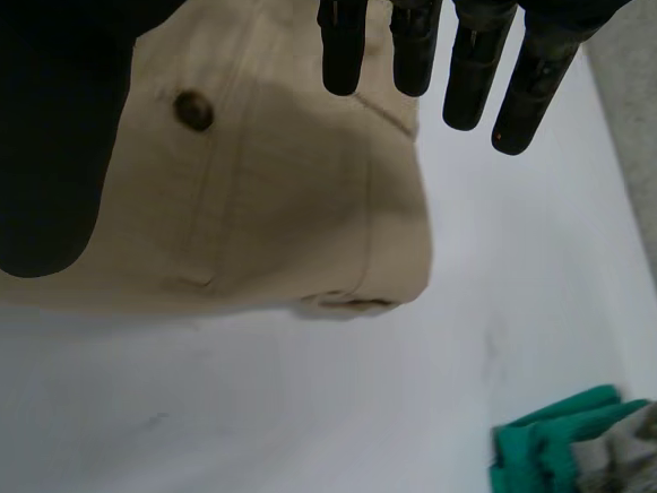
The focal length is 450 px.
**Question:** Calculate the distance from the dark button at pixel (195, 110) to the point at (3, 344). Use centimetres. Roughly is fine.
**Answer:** 11

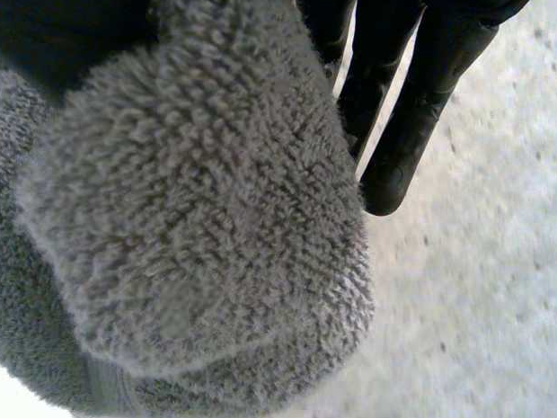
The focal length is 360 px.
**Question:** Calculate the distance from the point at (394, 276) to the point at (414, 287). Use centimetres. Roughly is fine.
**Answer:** 3

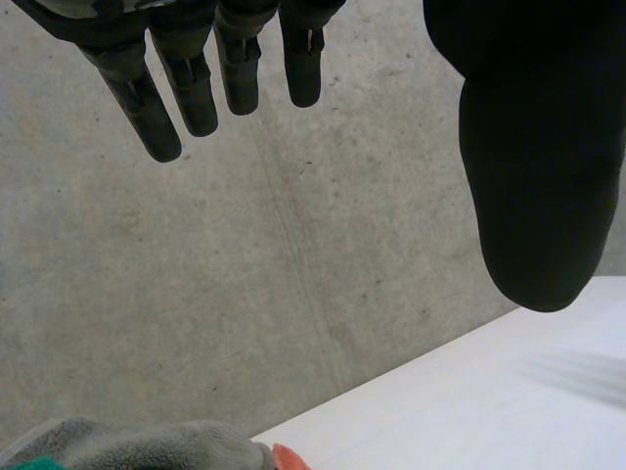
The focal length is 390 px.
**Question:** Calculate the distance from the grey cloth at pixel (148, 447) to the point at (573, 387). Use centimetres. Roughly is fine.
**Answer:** 49

